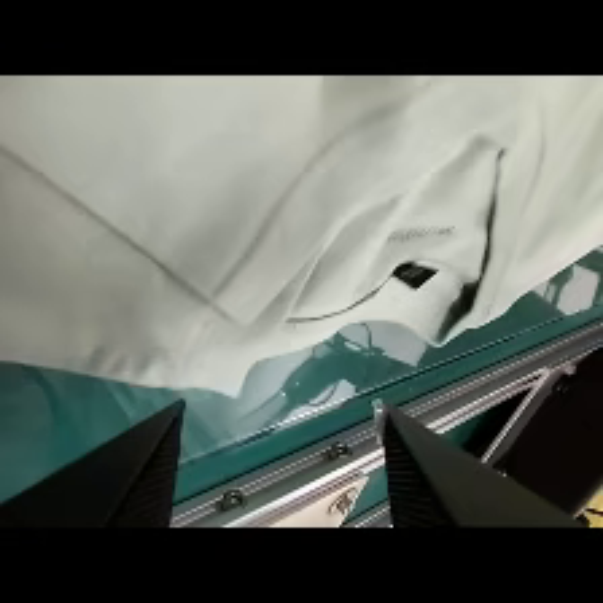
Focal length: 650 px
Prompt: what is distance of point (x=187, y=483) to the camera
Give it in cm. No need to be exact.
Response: 28 centimetres

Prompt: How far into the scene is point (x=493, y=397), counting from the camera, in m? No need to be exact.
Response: 0.45 metres

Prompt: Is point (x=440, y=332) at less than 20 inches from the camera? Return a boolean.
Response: true

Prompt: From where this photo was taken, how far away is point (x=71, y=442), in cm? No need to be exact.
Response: 22 centimetres

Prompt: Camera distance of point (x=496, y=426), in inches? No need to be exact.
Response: 20 inches

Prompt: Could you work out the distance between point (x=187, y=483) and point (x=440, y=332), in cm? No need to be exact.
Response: 16 centimetres

